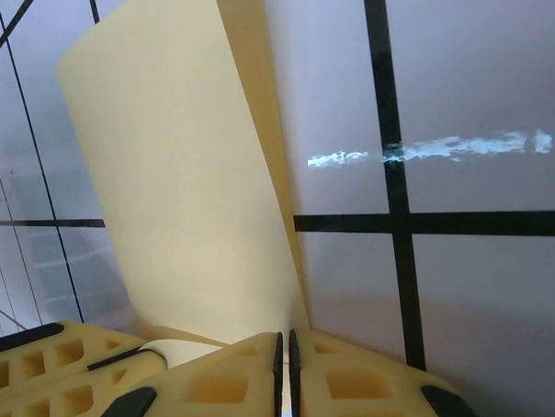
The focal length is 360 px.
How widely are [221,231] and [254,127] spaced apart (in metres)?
0.032

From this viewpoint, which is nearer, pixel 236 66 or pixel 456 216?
pixel 456 216

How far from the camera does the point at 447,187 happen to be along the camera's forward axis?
0.202 ft

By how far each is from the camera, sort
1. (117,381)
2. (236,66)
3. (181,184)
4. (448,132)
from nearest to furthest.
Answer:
(448,132) → (236,66) → (181,184) → (117,381)

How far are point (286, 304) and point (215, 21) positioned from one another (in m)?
0.070

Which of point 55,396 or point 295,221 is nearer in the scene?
point 295,221

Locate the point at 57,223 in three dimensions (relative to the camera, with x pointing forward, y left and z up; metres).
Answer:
(0.201, 0.123, -0.008)

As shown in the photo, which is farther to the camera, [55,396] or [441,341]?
[55,396]

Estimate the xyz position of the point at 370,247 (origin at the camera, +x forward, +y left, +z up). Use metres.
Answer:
(0.074, -0.019, -0.008)

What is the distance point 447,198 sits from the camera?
0.062m

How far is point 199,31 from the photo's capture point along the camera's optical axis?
3.48 inches

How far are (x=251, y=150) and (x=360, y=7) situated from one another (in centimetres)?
3.8

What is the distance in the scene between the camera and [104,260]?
168 millimetres

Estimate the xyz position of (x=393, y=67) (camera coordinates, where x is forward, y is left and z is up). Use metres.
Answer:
(0.063, -0.020, 0.024)

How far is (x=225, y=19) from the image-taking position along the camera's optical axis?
83 millimetres

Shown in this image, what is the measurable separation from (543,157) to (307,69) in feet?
0.147

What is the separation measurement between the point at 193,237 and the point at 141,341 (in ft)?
0.201

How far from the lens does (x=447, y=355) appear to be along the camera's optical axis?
0.068 metres

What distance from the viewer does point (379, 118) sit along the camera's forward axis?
6.7 centimetres

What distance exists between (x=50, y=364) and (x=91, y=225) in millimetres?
63

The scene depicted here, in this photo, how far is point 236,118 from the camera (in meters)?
0.088

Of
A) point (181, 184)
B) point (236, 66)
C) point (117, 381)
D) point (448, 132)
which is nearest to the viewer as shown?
point (448, 132)

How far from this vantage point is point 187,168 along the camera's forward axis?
105 mm
